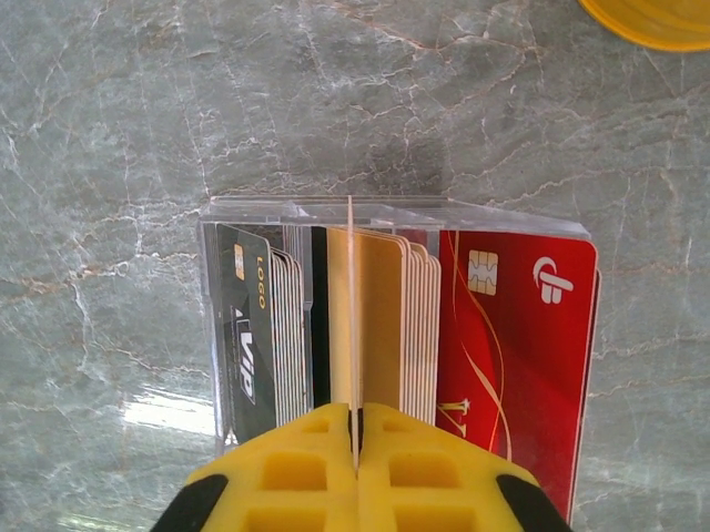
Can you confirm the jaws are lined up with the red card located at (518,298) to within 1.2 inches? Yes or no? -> no
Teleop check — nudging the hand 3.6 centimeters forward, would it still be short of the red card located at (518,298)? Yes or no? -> no
